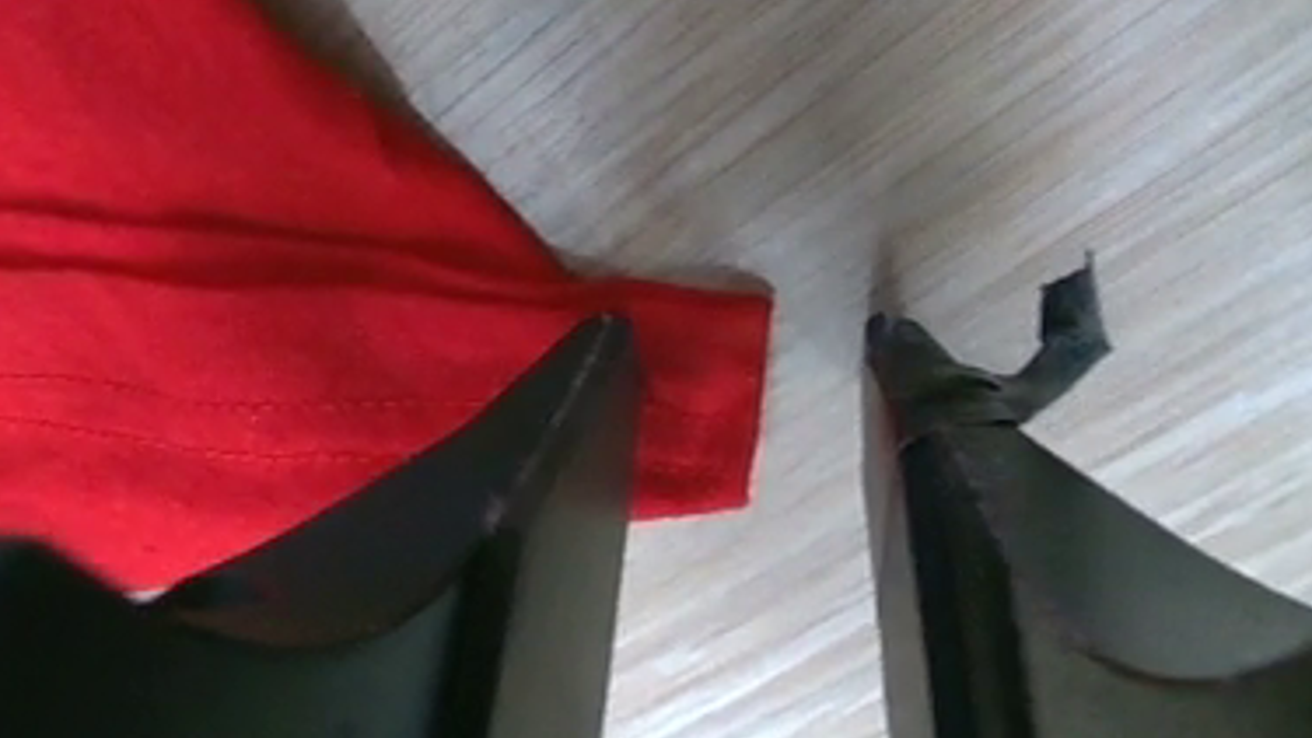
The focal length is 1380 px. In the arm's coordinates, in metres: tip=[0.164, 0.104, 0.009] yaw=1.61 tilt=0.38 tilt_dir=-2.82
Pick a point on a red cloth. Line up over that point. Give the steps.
Red cloth: pixel (33, 250)
Going straight down, the gripper lands at: (746, 361)
Error right in the picture ≈ -0.078 m
Error up in the picture ≈ 0.011 m
Picture right, in the arm's axes = (cos(yaw), sin(yaw)) = (cos(1.61), sin(1.61)) = (-0.039, 0.999)
Picture up, in the arm's axes = (-sin(yaw), cos(yaw)) = (-0.999, -0.039)
Move = error right * picture right + error up * picture up = -0.078 * (-0.039, 0.999) + 0.011 * (-0.999, -0.039) = (-0.008, -0.078) m
Goal = tip + move = (0.164, 0.104) + (-0.008, -0.078) = (0.156, 0.026) m
Distance to move = sqrt((-0.008)^2 + (-0.078)^2) = 0.078 m
Lined up before the move (within 0.02 m)? 0.078 >= 0.02, so no
